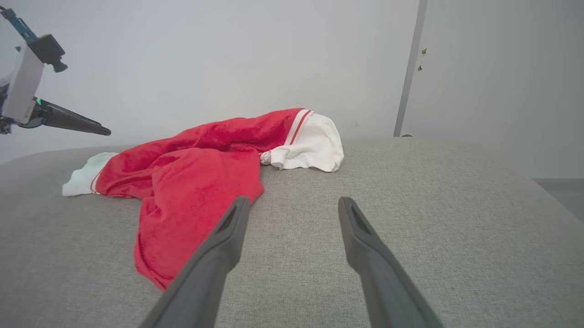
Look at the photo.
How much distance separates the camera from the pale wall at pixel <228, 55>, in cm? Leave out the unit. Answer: 52.0
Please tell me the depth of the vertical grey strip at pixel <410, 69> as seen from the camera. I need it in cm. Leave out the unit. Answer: 52.3
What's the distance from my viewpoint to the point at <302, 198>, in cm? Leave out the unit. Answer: 28.7
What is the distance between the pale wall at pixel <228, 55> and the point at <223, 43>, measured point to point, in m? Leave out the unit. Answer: 0.027
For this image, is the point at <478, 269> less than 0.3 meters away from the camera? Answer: Yes.
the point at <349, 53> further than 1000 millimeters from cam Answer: No.
